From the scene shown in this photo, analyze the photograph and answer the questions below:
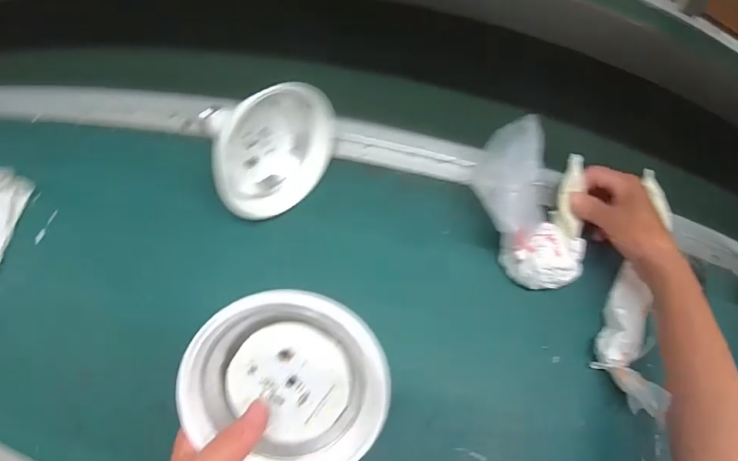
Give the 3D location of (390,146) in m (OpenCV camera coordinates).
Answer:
(0.022, -0.082, 0.459)

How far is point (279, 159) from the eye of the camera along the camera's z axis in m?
0.426

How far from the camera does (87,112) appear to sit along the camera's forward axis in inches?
17.73

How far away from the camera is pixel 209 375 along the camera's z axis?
10.40 inches

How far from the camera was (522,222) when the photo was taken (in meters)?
0.373

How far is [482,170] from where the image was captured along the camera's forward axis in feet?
1.294

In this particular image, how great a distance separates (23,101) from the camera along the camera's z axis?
1.479 ft

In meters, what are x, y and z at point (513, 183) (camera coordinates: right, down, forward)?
(0.119, -0.040, 0.374)

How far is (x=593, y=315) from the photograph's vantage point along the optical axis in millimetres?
417

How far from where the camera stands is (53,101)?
45.4 centimetres

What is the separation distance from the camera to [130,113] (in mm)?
450

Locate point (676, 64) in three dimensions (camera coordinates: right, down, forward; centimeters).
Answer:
(48.9, -27.0, 59.1)

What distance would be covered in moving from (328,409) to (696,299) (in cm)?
30.0
